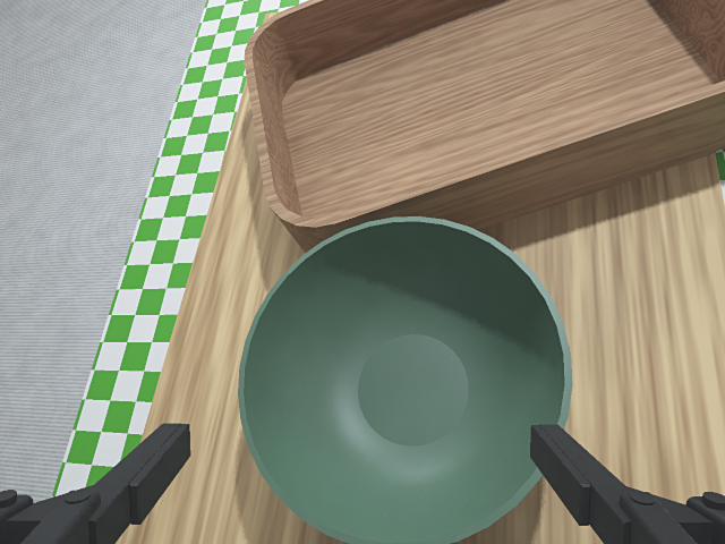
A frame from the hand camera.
Operator: Quick one: depth of the surface at column 284, row 348?
(1) 127 mm
(2) 411 mm
(3) 277 mm
(4) 187 mm
Robot: 3
Operator: In this image, is the bin at column 475, row 102 over 200 mm away from the camera?
(1) Yes
(2) No
Robot: 1
Operator: What's the distance from my viewpoint to the bowl at column 403, row 382?
(1) 283 mm
(2) 451 mm
(3) 718 mm
Robot: 1
Operator: How long would a straight line from the surface at column 598, row 136 to the bin at column 475, row 102 be?
(1) 177 mm
(2) 114 mm
Robot: 2
